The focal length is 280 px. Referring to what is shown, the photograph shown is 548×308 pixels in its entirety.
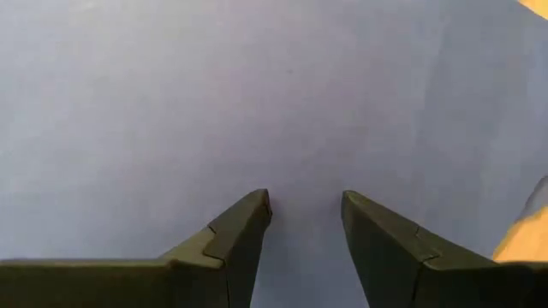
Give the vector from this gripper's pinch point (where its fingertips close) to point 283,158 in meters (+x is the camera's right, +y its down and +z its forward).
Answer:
(-0.007, -0.018, 0.004)

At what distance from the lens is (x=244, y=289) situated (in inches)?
2.91

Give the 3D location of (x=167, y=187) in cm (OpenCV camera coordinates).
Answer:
(-4.3, 1.2, 10.9)

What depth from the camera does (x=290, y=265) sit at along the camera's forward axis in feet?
0.354

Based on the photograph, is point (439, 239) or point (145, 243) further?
point (145, 243)

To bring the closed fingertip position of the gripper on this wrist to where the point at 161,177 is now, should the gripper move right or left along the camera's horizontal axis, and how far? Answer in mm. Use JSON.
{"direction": "left", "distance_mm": 56}

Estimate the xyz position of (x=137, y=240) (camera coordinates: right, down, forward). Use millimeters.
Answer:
(-53, 32, 106)

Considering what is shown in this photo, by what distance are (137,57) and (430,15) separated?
132 mm

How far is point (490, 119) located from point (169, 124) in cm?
13.8

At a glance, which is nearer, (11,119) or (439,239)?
(439,239)

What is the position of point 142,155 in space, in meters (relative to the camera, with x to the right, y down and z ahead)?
(-0.053, -0.001, 0.110)

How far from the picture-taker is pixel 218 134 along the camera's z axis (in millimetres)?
114

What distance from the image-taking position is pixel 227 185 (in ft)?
0.364

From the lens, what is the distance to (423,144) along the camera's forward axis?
4.63 inches

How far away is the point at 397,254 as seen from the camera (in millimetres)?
66

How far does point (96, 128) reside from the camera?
11.1 cm

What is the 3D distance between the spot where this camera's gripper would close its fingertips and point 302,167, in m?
0.015

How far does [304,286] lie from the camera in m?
0.107

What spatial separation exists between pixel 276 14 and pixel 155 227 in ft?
0.338

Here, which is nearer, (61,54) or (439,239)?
(439,239)

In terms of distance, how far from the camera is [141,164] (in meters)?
0.110

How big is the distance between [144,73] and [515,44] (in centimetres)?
16.7

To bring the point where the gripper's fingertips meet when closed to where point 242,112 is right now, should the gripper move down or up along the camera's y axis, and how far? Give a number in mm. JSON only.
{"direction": "up", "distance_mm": 38}

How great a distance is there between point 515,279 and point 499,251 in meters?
0.099
